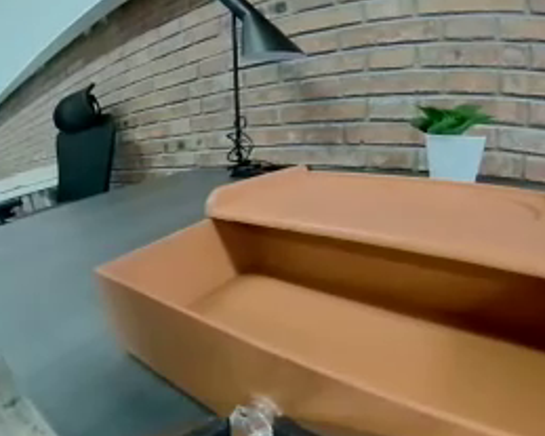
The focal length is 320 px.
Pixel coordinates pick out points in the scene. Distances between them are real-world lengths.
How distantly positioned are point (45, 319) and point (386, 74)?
825 millimetres

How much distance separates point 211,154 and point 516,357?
1.083m

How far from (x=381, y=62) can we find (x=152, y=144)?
0.943 m

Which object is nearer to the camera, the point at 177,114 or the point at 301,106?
the point at 301,106

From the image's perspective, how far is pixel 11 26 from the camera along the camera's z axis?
153.1cm

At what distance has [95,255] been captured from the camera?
0.365 meters

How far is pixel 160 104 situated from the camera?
46.93 inches

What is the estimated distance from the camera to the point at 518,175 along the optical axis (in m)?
0.642

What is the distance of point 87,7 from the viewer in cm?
107.8

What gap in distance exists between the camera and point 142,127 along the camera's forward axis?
1.291 meters

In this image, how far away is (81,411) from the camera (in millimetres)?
136

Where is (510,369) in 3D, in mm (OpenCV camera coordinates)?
(130, 77, 139)

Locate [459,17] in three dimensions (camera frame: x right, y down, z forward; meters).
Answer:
(0.417, -0.452, 0.618)

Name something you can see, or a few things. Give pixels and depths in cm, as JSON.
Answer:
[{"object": "black desk lamp", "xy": [247, 38], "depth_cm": 72.0}, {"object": "box", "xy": [419, 321], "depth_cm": 18.7}, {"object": "small potted plant", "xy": [455, 142], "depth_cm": 52.2}]

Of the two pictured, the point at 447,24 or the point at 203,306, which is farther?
the point at 447,24

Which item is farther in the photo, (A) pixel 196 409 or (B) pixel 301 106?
(B) pixel 301 106

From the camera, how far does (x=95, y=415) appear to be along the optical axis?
134 millimetres

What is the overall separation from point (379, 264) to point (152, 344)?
0.149 m
